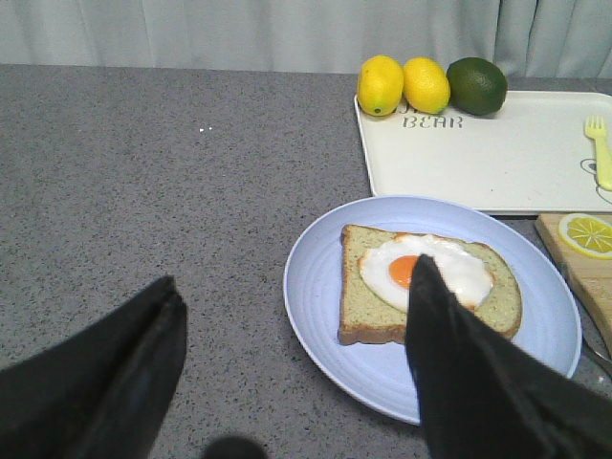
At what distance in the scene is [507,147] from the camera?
0.581 m

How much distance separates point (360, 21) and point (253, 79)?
0.587 ft

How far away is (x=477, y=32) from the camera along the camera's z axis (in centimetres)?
70.4

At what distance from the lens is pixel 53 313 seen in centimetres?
38.1

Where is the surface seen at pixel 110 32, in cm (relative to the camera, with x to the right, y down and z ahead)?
(-29.0, -25.9, 69.9)

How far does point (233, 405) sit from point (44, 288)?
19.9 cm

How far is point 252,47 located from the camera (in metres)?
0.716

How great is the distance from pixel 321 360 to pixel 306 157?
0.937ft

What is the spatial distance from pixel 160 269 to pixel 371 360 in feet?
0.659

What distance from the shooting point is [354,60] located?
73.2 cm

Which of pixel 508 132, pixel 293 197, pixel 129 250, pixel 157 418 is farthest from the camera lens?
pixel 508 132

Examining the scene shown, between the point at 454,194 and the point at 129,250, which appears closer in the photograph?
the point at 129,250

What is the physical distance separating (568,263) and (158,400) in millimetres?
410

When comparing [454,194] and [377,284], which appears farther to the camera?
[454,194]

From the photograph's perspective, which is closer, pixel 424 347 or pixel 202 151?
pixel 424 347

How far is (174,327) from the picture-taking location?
10.5cm

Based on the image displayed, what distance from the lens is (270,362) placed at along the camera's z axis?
350 millimetres

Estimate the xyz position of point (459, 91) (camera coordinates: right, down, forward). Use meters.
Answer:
(0.201, -0.154, 0.621)

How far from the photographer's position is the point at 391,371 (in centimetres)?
34.4

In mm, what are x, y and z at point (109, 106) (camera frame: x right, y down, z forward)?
(-268, -138, 642)

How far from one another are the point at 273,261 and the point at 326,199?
0.106 m

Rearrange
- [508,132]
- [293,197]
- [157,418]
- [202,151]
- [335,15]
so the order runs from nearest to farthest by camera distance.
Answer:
[157,418]
[293,197]
[202,151]
[508,132]
[335,15]

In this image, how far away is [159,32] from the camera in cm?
69.9
